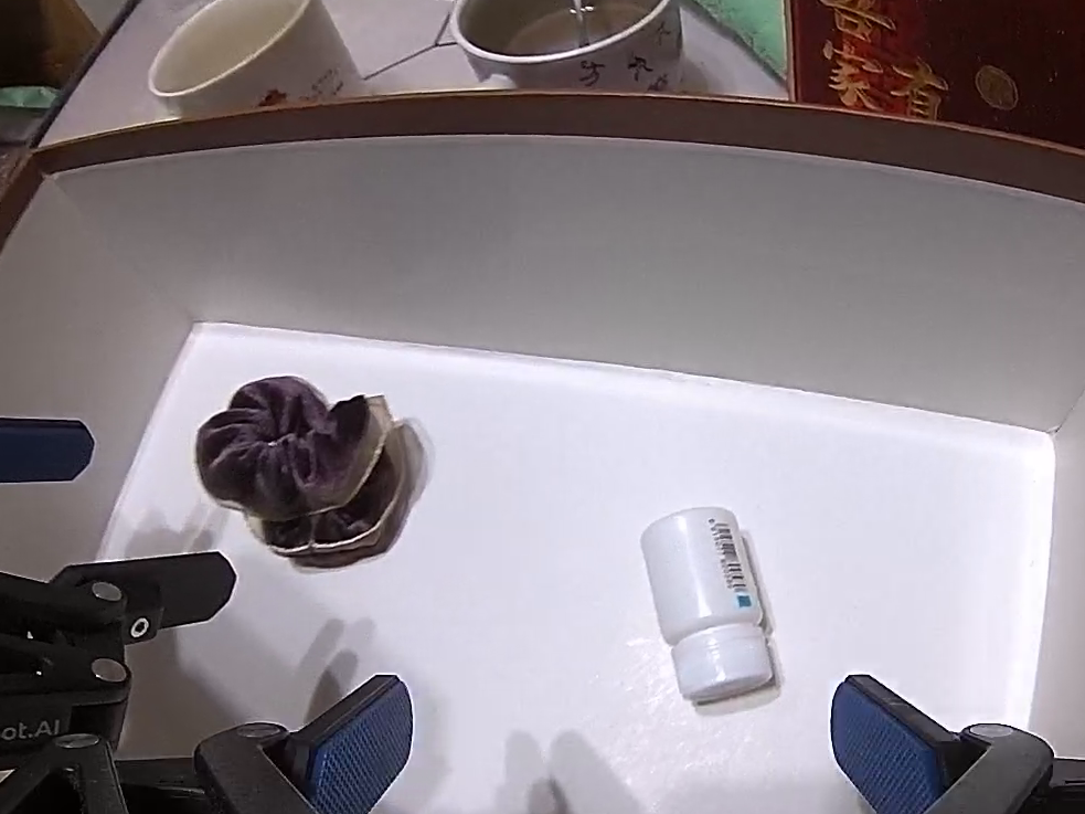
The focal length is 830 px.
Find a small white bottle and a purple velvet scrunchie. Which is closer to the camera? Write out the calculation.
Small white bottle: pixel (699, 564), depth: about 21.4 cm
Purple velvet scrunchie: pixel (282, 455), depth: about 23.6 cm
Depths: 21.4 < 23.6
Closer to the camera: small white bottle
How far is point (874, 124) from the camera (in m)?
0.146
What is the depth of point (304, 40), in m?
0.280
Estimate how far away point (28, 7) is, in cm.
75.5
